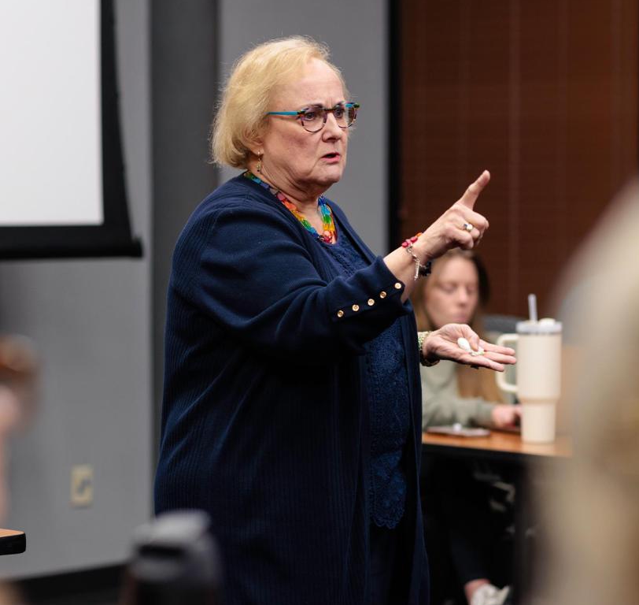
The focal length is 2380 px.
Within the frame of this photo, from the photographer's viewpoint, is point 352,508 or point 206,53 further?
point 206,53

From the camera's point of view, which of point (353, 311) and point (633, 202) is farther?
point (353, 311)

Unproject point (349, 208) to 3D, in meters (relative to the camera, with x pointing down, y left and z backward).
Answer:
(-0.36, -0.12, -9.06)

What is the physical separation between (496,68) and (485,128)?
0.76 ft

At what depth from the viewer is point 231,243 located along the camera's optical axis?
11.4ft

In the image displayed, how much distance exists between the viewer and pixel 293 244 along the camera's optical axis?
3.48 metres

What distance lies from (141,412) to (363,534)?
4637 mm

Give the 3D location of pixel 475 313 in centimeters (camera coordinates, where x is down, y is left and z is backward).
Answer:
(3, -44, -675)

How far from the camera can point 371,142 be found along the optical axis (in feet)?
30.1

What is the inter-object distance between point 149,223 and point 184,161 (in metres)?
0.32

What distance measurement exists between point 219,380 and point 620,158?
5704 mm

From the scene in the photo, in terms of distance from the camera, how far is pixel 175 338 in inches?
142

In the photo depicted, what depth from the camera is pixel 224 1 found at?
849 cm

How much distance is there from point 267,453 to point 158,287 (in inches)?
192

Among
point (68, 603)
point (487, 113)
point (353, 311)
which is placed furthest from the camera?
point (487, 113)

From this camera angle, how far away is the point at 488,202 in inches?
361

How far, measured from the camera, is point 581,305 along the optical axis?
0.90 m

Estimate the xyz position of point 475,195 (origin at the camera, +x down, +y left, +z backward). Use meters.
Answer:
(-0.15, -0.23, -3.46)

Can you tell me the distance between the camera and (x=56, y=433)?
7.89 metres

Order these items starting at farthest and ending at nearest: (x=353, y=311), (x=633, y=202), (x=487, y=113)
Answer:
1. (x=487, y=113)
2. (x=353, y=311)
3. (x=633, y=202)

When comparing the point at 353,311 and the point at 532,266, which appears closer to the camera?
the point at 353,311

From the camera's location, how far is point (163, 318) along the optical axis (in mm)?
8273

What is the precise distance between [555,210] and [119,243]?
2238mm
